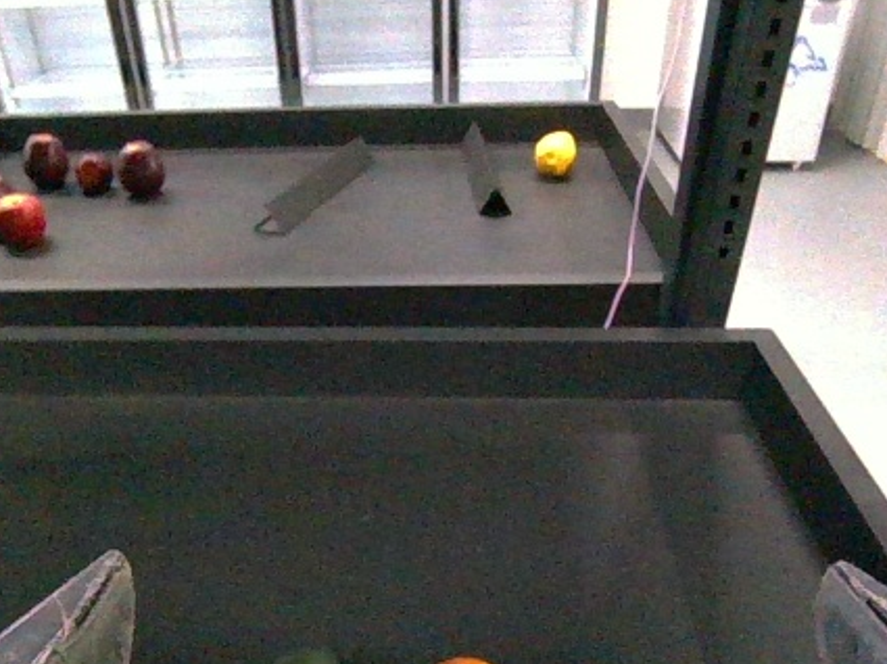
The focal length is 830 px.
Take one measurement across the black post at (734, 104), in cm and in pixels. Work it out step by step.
Actual size: about 6.9 cm
Edges: (696, 95), (775, 115)
Size in pixels = sqrt((775 - 696)^2 + (115 - 95)^2) = 81 px
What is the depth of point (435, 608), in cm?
61.4
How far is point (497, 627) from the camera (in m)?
0.60
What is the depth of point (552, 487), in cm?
73.3
